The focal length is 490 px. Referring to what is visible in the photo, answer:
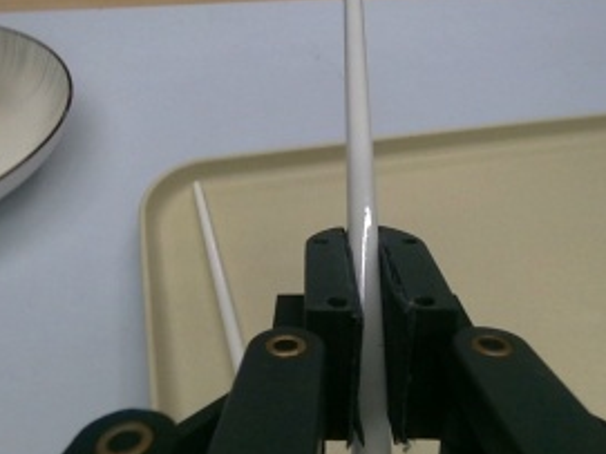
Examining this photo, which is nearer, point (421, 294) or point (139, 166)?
point (421, 294)

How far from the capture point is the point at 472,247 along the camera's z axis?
23.5 centimetres

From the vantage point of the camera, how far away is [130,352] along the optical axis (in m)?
0.19

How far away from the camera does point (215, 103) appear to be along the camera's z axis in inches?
12.10

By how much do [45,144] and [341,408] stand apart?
8.02 inches

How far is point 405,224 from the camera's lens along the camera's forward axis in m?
0.24

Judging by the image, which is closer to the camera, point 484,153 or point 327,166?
point 327,166

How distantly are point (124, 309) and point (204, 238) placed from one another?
0.05 meters

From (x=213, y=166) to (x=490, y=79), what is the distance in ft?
0.72

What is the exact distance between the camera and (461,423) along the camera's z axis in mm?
72

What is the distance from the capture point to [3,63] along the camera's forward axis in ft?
0.92

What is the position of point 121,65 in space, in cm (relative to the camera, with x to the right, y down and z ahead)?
(-12.1, -10.8, 32.9)

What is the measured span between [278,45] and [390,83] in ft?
0.29

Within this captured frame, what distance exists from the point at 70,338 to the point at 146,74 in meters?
0.20

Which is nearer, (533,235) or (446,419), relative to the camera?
(446,419)

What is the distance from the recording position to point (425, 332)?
7.6cm

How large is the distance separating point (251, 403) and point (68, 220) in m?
0.20

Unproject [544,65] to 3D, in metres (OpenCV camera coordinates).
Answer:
(0.185, -0.123, 0.371)

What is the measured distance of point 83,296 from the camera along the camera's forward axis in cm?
20.5

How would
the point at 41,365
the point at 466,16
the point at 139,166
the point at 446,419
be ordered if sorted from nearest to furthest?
the point at 446,419
the point at 41,365
the point at 139,166
the point at 466,16

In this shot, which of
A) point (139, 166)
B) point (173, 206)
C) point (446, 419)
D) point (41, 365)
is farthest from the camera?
point (139, 166)

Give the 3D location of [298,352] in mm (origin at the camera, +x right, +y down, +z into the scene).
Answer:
(-1, 18, 69)

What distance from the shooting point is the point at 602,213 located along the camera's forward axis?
0.26m
